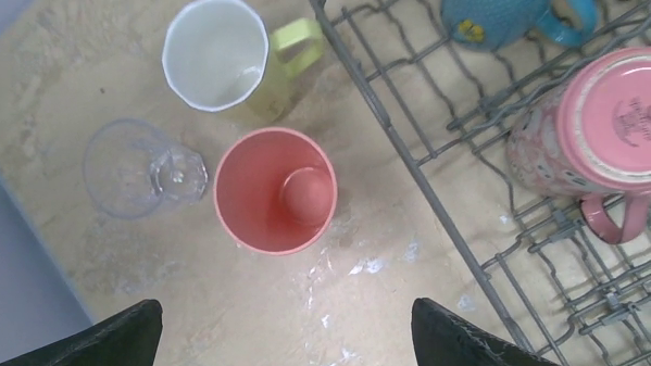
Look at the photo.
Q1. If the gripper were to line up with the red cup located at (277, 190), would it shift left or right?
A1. left

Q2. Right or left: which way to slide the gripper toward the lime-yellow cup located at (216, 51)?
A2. left

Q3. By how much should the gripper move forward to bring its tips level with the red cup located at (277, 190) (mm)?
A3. 227

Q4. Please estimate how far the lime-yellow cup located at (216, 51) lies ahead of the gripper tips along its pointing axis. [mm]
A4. 272

